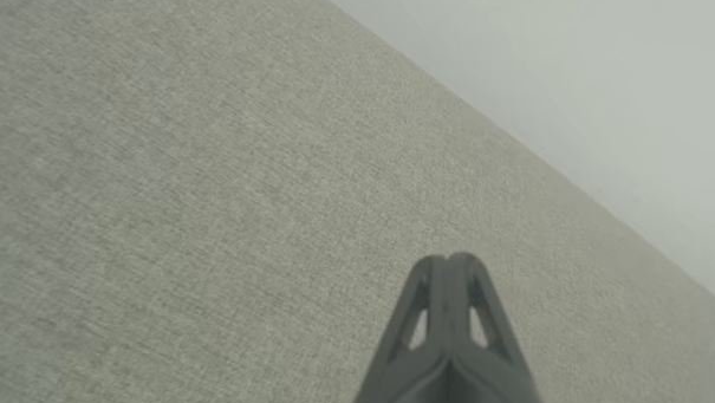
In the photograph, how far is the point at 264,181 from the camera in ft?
0.821

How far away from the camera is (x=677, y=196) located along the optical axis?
60.6cm

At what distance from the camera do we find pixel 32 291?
0.177m

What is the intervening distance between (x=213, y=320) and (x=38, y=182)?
6.8 cm

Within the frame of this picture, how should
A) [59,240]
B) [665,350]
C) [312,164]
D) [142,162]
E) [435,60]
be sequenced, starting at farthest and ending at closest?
[435,60] → [665,350] → [312,164] → [142,162] → [59,240]

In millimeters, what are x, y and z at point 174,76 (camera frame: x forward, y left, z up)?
(266, 76, 53)

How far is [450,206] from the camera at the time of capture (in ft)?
1.024

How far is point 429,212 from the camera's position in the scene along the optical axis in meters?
0.299

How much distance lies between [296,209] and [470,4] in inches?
14.95

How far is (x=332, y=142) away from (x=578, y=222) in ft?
0.645

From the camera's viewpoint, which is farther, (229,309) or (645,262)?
(645,262)

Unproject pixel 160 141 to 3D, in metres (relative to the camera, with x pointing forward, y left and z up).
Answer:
(0.236, 0.072, 0.022)

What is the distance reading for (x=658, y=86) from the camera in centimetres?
54.7

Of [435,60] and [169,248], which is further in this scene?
[435,60]

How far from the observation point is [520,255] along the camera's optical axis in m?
0.316

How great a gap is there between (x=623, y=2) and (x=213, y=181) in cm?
44.6

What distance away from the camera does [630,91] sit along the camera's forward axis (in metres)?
0.557

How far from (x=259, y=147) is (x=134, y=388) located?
12.0cm

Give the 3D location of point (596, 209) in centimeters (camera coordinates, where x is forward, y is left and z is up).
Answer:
(43.1, -18.4, -0.5)

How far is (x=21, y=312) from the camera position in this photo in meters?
0.172

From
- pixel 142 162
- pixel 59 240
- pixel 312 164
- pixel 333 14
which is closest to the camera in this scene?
pixel 59 240

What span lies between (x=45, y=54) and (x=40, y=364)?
0.406 feet

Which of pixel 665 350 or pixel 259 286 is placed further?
pixel 665 350
